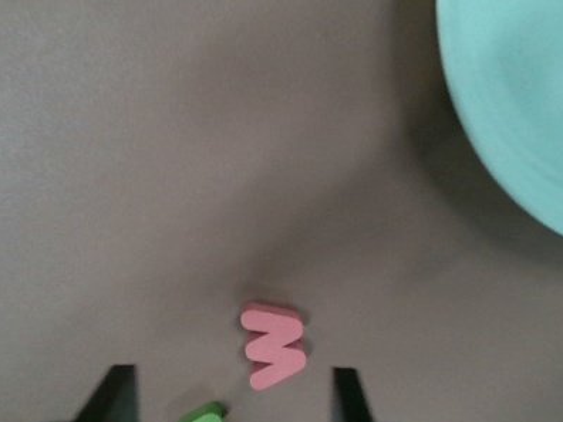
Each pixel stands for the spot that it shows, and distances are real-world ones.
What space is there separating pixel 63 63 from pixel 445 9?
0.436ft

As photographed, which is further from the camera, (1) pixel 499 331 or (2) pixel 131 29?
(1) pixel 499 331

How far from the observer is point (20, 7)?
0.612 ft

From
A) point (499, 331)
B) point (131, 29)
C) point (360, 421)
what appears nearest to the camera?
point (360, 421)

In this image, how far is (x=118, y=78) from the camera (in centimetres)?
19.6

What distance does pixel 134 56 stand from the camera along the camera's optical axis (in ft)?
0.64

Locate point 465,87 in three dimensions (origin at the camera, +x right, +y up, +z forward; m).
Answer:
(0.064, 0.043, 0.192)

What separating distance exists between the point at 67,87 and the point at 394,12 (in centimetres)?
12.2

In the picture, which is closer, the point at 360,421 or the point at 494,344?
the point at 360,421

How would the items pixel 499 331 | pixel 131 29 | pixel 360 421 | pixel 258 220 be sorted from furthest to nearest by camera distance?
pixel 499 331 > pixel 258 220 > pixel 131 29 > pixel 360 421

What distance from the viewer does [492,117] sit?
0.20 m

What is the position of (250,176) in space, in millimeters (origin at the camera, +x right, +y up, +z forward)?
(-12, 13, 211)

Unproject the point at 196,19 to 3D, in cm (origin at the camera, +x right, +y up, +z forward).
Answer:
(-3.0, 6.9, 19.4)

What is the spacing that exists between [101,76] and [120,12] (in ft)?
0.08

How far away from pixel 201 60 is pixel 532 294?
6.64 inches

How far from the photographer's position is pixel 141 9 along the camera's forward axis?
191mm

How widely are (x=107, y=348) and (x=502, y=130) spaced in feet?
0.58

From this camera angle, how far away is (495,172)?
0.19m

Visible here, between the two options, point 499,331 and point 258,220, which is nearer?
point 258,220

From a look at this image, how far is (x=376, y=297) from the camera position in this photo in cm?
22.9

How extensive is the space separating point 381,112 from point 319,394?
12.2 cm

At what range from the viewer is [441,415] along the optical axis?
24.8cm

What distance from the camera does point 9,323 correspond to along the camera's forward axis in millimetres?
215
